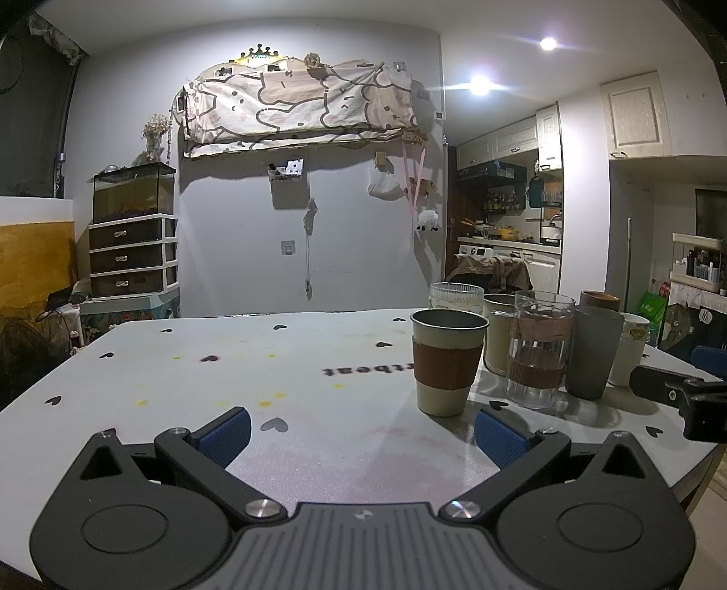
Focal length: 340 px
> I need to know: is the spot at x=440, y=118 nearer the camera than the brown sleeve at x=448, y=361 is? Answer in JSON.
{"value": false}
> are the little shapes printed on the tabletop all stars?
no, there are hearts printed on it.
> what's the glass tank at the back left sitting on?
a set of drawers
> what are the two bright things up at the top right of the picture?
ceiling lights
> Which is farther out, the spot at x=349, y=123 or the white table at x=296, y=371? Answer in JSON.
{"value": "spot at x=349, y=123"}
